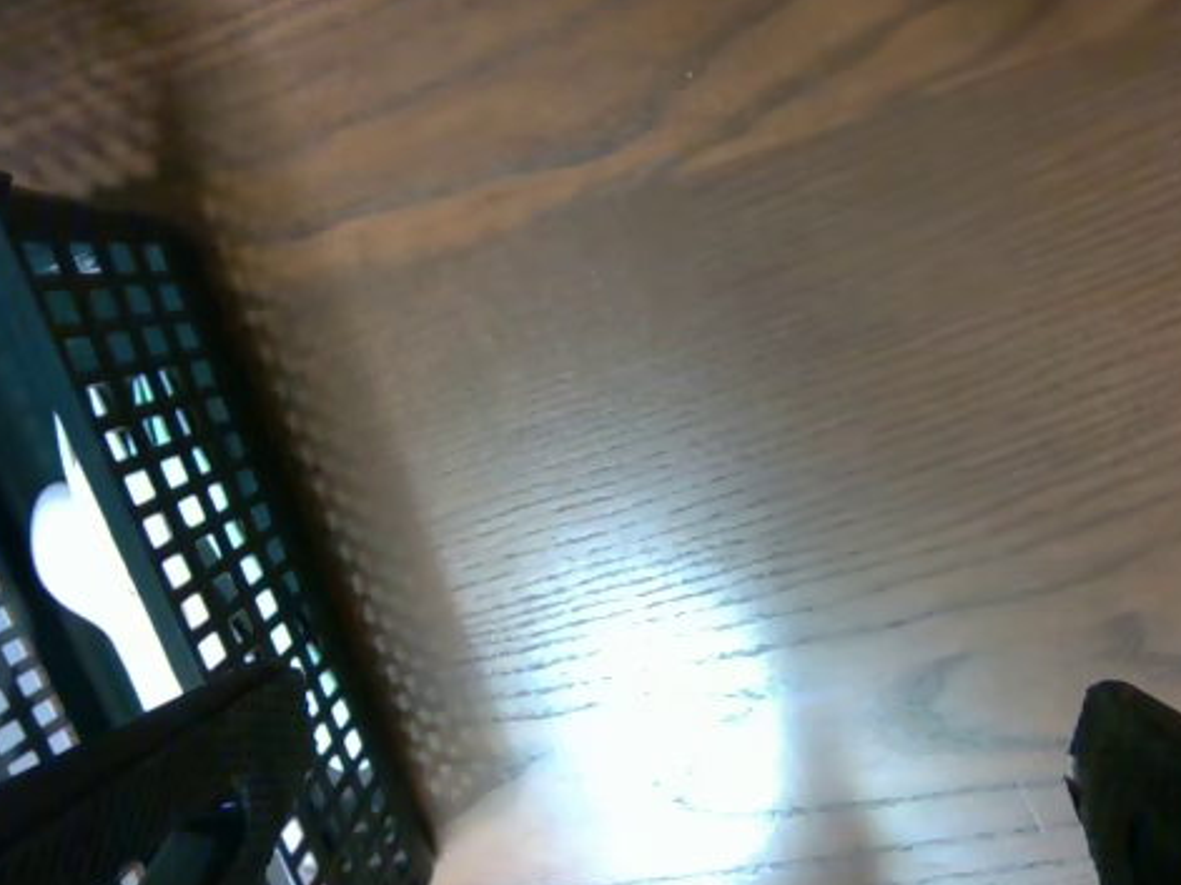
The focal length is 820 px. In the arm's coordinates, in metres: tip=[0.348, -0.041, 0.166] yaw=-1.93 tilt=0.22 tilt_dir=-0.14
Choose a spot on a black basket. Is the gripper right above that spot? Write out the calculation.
Black basket: at (53, 317)
Going straight down, the gripper lands at: (715, 431)
Gap right in the picture ≈ -0.157 m
Gap up in the picture ≈ 0.042 m
Picture right, in the arm's axes = (cos(yaw), sin(yaw)) = (cos(-1.93), sin(-1.93)) = (-0.352, -0.936)
Picture up, in the arm's axes = (-sin(yaw), cos(yaw)) = (0.936, -0.352)
Move = gap right × picture right + gap up × picture up = -0.157 × (-0.352, -0.936) + 0.042 × (0.936, -0.352) = (0.095, 0.132) m
Goal = tip + move = (0.348, -0.041) + (0.095, 0.132) = (0.443, 0.091) m
Length of the move = √(0.095² + 0.132²) = 0.163 m
Lined up (within 0.02 m)? 0.163 ≥ 0.02, so no
